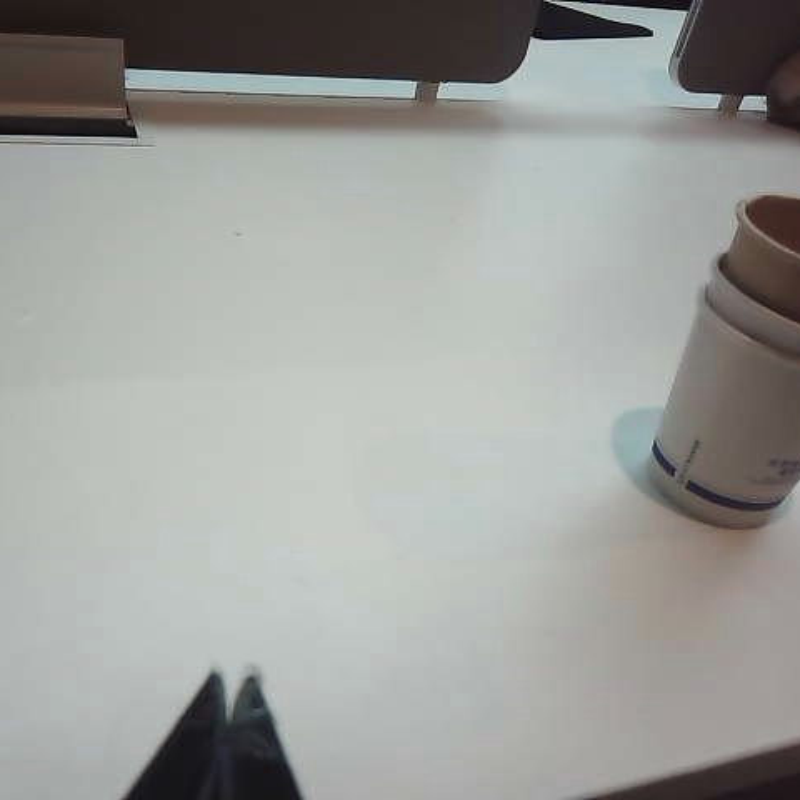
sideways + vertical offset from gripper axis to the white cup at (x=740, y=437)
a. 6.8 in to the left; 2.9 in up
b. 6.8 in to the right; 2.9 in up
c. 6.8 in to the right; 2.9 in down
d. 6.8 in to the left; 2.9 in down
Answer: c.
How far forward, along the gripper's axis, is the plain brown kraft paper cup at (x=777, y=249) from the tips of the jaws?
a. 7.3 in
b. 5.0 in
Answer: a.
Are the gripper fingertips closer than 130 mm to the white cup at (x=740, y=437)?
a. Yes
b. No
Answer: b.
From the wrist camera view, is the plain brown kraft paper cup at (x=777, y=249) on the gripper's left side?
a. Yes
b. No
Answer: b.
